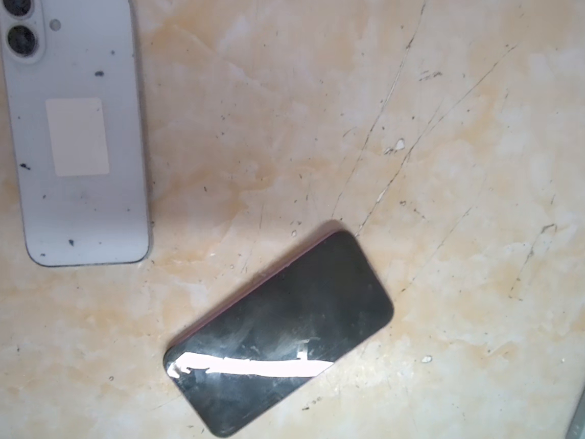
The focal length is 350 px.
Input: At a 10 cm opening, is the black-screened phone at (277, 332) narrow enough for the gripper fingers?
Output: yes
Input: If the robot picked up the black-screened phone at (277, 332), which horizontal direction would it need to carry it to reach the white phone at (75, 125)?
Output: left
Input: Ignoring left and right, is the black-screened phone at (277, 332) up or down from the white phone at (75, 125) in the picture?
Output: down
